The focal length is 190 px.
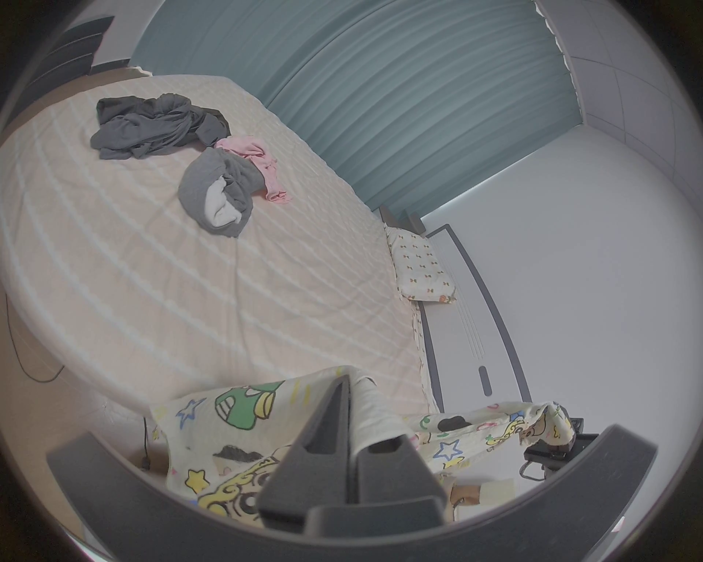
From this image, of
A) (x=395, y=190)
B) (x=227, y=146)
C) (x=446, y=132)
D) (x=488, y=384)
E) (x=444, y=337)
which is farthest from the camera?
(x=395, y=190)

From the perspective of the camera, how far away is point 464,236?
4.333 ft

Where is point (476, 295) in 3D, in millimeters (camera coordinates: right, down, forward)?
(768, 89, 1017)

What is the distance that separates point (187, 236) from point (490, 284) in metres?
1.369

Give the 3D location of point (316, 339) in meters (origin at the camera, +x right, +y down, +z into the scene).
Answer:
(-0.082, 0.148, 0.460)

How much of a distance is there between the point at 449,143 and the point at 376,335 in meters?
1.628

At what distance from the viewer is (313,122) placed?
1174mm

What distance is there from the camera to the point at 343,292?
2.131ft

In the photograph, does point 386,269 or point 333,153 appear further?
point 333,153

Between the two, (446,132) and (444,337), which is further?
(446,132)

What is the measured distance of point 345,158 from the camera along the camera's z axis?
140.7 centimetres

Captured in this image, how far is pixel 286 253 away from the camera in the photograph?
0.518 metres

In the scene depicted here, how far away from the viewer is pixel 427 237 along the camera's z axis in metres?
1.588

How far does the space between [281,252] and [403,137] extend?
144.0 centimetres

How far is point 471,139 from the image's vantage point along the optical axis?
1.191m

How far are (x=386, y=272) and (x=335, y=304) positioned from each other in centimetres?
54.0

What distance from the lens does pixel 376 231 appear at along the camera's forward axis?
4.117 feet

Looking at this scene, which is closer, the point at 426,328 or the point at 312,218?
the point at 312,218

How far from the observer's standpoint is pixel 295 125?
1185 mm

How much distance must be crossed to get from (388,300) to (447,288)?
47.4cm

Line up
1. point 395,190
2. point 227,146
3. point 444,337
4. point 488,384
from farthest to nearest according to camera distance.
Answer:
point 395,190 > point 444,337 > point 488,384 > point 227,146

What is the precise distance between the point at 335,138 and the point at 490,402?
1.958m

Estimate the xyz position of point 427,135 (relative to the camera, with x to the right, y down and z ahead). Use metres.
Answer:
(0.626, -1.160, 1.226)
